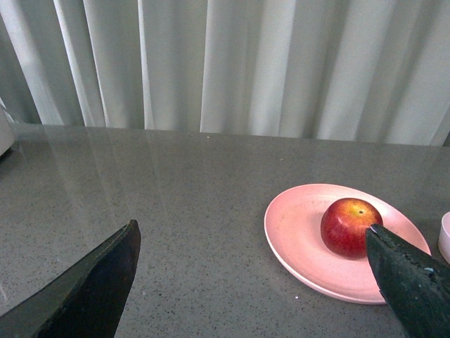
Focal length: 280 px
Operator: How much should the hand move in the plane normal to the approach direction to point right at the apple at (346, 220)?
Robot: right by 14.9 cm / down by 16.4 cm
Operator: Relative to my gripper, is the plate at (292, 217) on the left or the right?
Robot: right
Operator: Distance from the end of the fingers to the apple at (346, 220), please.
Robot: 30.1 cm
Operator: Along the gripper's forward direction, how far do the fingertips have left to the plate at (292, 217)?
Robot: 27.8 cm
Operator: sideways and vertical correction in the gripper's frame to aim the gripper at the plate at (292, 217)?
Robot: right by 10.2 cm / down by 22.0 cm
